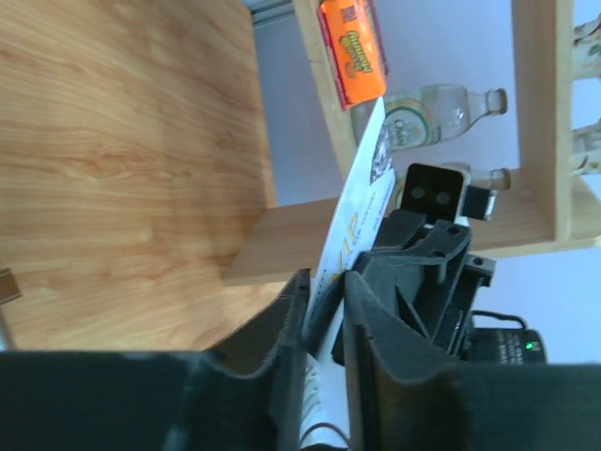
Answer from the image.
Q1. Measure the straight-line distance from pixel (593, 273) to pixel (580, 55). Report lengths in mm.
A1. roughly 480 millimeters

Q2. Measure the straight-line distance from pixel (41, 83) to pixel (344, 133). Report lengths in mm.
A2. roughly 276 millimeters

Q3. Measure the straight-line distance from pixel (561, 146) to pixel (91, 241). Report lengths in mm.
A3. roughly 446 millimeters

